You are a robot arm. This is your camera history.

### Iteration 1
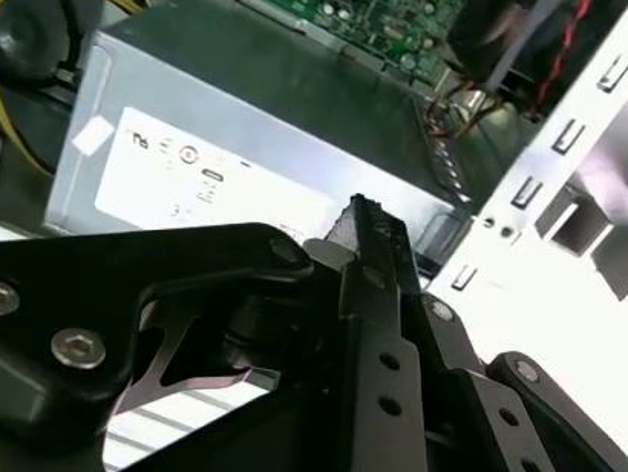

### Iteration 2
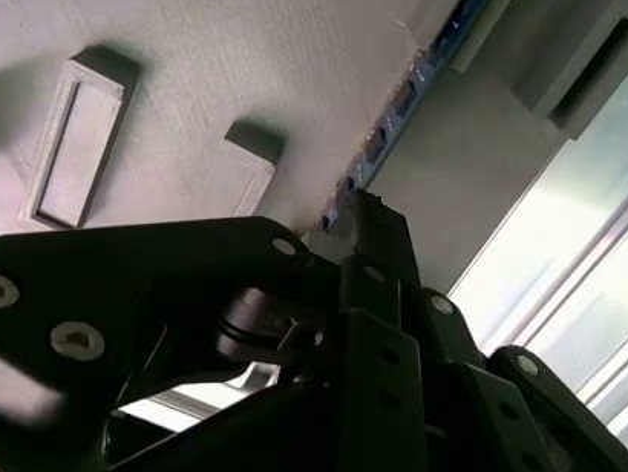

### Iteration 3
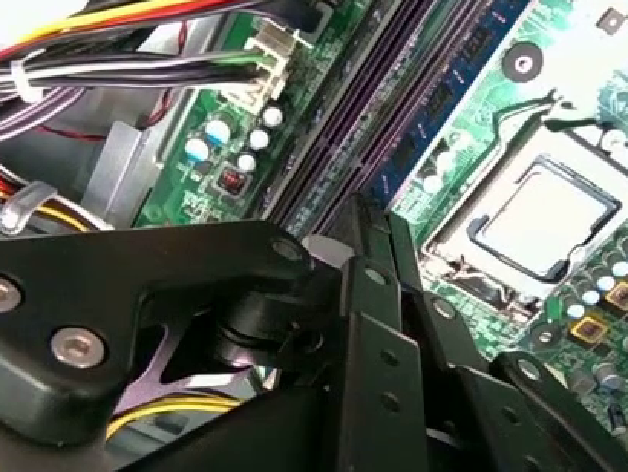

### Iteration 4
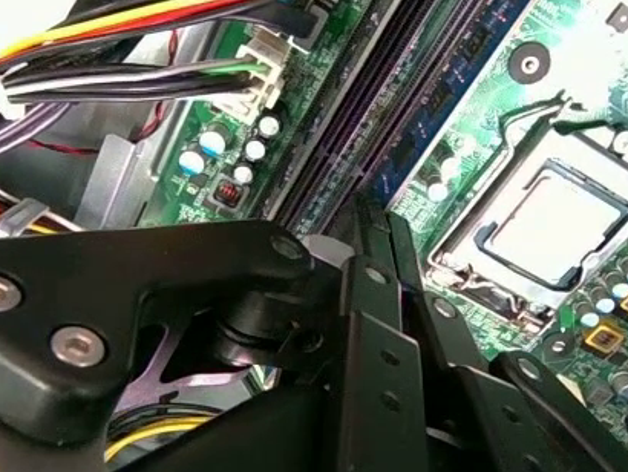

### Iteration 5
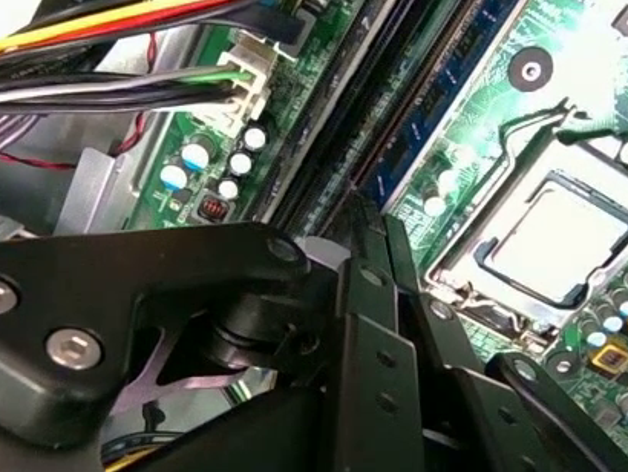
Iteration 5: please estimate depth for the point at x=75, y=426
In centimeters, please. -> The picture puts the point at x=75, y=426 at a depth of 7.2 centimeters.
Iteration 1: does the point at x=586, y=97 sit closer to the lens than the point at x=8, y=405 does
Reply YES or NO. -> NO.
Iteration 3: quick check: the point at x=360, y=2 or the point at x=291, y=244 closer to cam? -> Of the two, the point at x=360, y=2 and the point at x=291, y=244, the one nearest the camera is the point at x=291, y=244.
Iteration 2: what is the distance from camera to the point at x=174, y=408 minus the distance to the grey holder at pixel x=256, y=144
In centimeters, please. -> The distance from the camera to the point at x=174, y=408 exceeds that to the grey holder at pixel x=256, y=144 by 7.1 centimeters.
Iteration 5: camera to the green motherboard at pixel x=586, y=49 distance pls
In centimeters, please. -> The distance from the camera to the green motherboard at pixel x=586, y=49 is 16.2 centimeters.
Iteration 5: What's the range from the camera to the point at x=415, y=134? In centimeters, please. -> Seen from the camera, the point at x=415, y=134 lies at a depth of 17.5 centimeters.
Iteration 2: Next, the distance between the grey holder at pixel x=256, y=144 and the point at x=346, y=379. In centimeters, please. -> The straight-line distance between the grey holder at pixel x=256, y=144 and the point at x=346, y=379 is 11.1 centimeters.
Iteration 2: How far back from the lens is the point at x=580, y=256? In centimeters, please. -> Relative to the camera, the point at x=580, y=256 sits at a depth of 20.7 centimeters.
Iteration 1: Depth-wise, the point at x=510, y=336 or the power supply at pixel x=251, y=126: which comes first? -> Of the point at x=510, y=336 and the power supply at pixel x=251, y=126, the camera is closer to the power supply at pixel x=251, y=126.
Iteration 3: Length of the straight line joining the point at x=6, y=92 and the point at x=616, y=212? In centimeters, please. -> Measured point to point, the point at x=6, y=92 and the point at x=616, y=212 are 18.1 centimeters apart.
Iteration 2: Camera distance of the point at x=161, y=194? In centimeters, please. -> The picture puts the point at x=161, y=194 at a depth of 19.9 centimeters.
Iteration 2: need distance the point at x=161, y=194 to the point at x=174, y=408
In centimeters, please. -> Between the point at x=161, y=194 and the point at x=174, y=408, the distance is 10.3 centimeters.
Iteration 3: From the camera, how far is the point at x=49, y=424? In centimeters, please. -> The picture puts the point at x=49, y=424 at a depth of 7.0 centimeters.
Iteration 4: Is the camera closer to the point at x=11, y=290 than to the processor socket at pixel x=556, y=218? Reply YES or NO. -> YES.
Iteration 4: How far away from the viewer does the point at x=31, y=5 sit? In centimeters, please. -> From the lens, the point at x=31, y=5 is about 19.8 centimeters away.
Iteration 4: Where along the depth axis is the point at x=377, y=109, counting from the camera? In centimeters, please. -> The camera is separated from the point at x=377, y=109 by 18.3 centimeters.
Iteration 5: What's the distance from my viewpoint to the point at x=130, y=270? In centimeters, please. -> The point at x=130, y=270 sits 9.3 centimeters from the camera.
